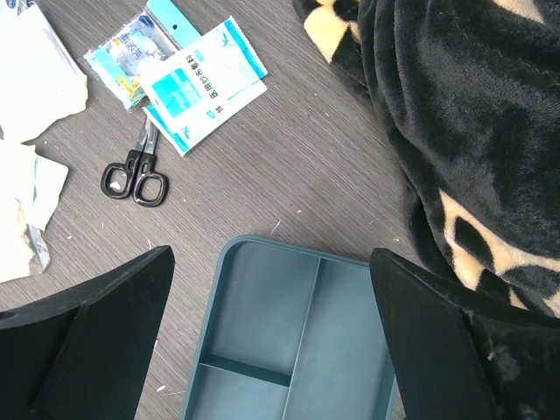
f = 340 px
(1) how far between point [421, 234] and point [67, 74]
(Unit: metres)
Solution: About 0.354 metres.
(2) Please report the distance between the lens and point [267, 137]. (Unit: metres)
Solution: About 0.310 metres.
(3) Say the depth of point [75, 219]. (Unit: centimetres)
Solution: About 31.4 centimetres.
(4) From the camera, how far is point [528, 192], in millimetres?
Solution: About 191 millimetres.
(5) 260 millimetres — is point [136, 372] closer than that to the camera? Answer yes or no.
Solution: Yes.
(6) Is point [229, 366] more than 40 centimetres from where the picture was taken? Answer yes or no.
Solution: No.
